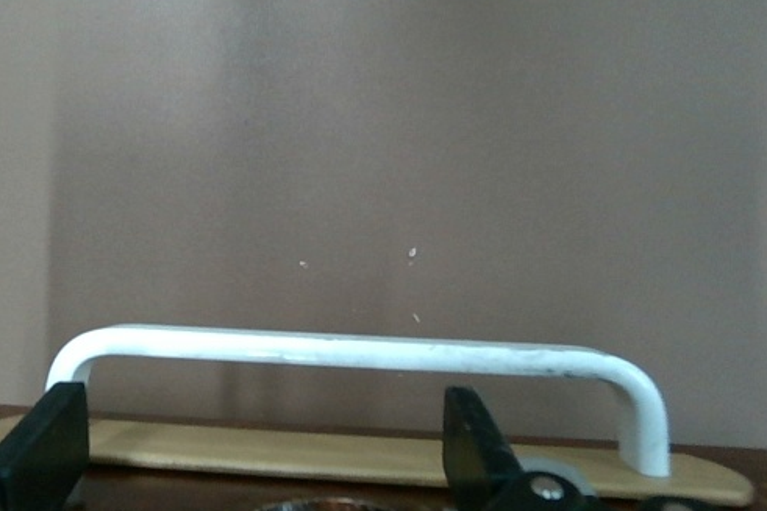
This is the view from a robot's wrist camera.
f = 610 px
### hmm, the white handle at (644, 433)... left of my hand or right?
Options: right | left
right

### What is the depth gap between the gripper fingertips and the white handle at (644, 433), along the approach direction only? Roughly is fine.
1 cm

### In the picture from the camera on the wrist, what's the up/down difference between the white handle at (644, 433) and the gripper's direction line? Roughly is fine.
down: 1 cm

